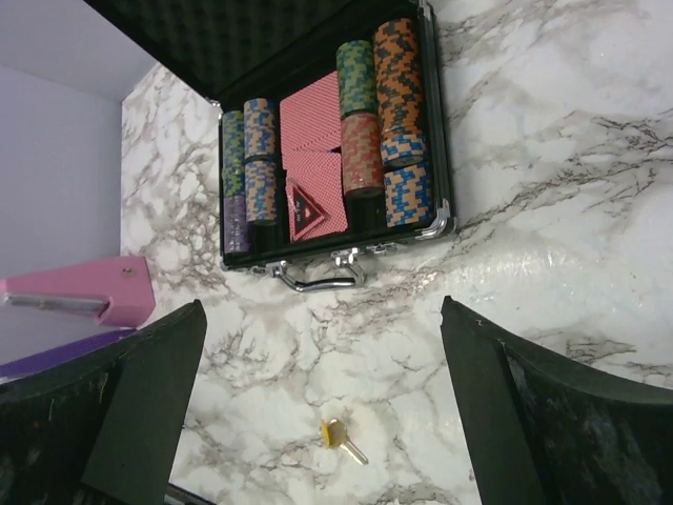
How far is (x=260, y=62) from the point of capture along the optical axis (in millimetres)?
464

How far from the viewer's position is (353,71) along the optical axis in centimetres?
37.0

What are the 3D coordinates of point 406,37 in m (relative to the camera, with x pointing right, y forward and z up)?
(0.056, 0.341, 0.181)

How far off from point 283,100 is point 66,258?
0.582 meters

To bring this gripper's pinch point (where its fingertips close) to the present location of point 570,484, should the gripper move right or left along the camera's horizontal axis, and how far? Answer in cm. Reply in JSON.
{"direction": "right", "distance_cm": 4.5}

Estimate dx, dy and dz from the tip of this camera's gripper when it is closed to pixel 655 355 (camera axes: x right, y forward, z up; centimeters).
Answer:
(20.1, 10.3, -4.2)

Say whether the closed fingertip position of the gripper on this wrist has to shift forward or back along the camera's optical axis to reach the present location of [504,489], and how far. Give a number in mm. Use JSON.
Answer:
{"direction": "back", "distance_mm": 55}

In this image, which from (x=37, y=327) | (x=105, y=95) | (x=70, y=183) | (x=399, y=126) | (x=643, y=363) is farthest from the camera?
(x=105, y=95)

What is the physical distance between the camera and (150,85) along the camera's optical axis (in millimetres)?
767

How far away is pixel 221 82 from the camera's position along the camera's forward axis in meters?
0.500

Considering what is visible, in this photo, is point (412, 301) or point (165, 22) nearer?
point (412, 301)

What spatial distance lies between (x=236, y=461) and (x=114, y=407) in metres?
0.500

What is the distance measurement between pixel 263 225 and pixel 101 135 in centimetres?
60.1

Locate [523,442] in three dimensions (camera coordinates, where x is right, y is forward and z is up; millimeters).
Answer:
(37, 83, -38)

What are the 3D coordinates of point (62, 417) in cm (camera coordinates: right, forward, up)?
(-4.8, 7.1, -2.8)

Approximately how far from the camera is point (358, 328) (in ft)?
1.333

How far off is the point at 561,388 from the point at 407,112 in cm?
29.7

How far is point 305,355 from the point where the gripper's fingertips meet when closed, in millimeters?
318

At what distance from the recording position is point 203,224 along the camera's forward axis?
607 millimetres

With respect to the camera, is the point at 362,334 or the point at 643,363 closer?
the point at 643,363

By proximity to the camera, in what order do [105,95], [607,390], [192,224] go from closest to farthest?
[607,390], [192,224], [105,95]

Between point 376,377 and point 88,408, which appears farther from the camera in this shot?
point 376,377

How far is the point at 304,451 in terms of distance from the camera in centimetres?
44.5

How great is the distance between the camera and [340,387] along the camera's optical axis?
16.43 inches

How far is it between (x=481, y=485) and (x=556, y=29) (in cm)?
32.1

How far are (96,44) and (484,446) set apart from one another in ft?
2.849

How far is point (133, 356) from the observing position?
0.095 meters
